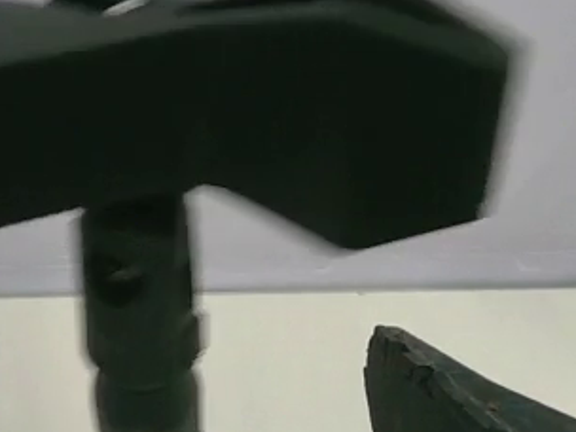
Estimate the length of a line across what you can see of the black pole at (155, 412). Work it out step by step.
Real span ~ 2.2 cm
Edge pixels: (100, 420), (198, 407)
Span in pixels = sqrt((198 - 100)**2 + (420 - 407)**2) = 99 px
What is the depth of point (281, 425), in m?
0.330
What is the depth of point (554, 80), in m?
0.345
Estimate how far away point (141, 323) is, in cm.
14.4
